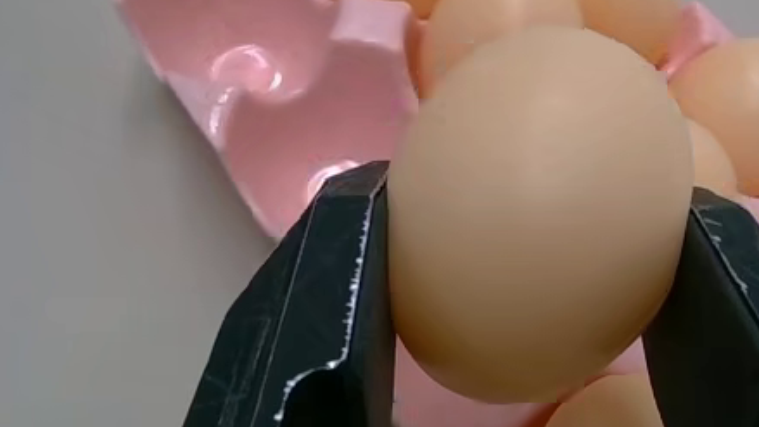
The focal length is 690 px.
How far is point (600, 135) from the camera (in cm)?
7.6
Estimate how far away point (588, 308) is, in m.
0.075
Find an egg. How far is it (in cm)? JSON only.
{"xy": [538, 208], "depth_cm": 7.3}
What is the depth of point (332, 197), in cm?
8.1
